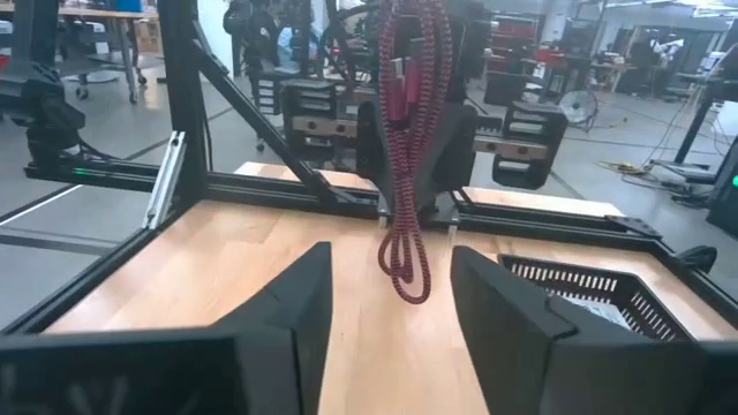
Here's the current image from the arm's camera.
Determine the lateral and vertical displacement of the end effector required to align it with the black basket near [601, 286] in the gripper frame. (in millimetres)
right 247, down 171
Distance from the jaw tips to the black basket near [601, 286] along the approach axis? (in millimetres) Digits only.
257
